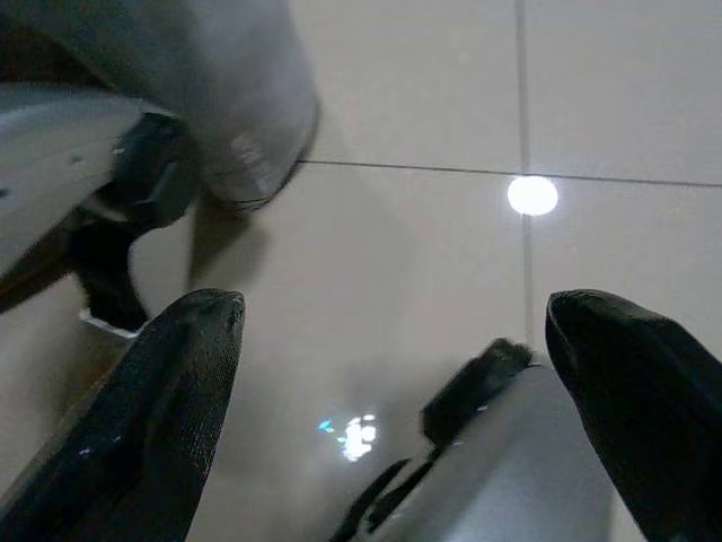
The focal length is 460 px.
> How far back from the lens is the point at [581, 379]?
Roughly 9.1 cm.
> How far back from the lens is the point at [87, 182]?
Roughly 28.2 cm.
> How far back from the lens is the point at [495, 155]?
Roughly 61.4 cm.
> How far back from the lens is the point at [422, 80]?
Roughly 65.9 cm.
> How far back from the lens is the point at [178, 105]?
Roughly 39.2 cm.
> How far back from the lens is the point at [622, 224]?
Roughly 57.1 cm.
